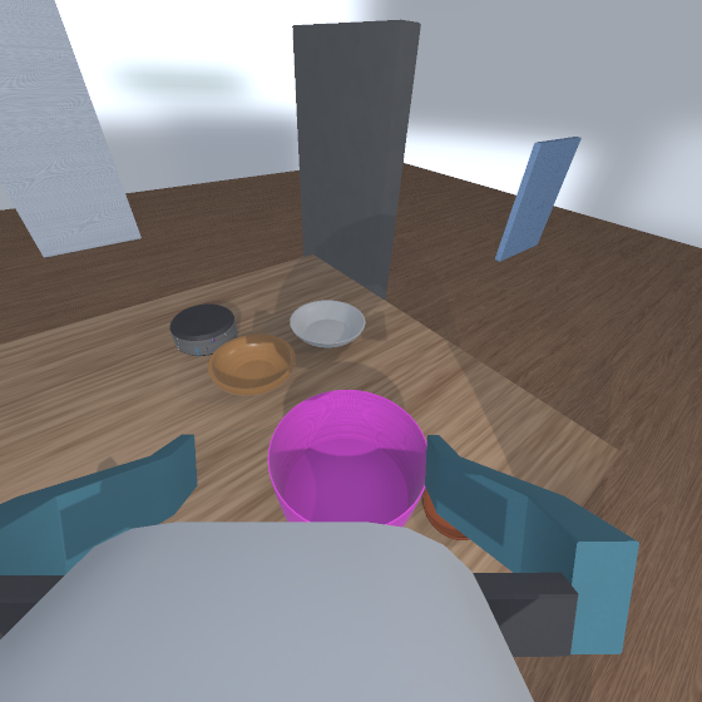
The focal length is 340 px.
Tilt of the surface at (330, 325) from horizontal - 1 deg
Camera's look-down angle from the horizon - 40 deg
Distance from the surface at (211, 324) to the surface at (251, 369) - 9 cm
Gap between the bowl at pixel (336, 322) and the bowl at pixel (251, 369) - 2 cm
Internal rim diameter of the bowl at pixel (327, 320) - 10 cm
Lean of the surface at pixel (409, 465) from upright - 6 deg
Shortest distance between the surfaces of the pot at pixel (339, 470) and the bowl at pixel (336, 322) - 13 cm
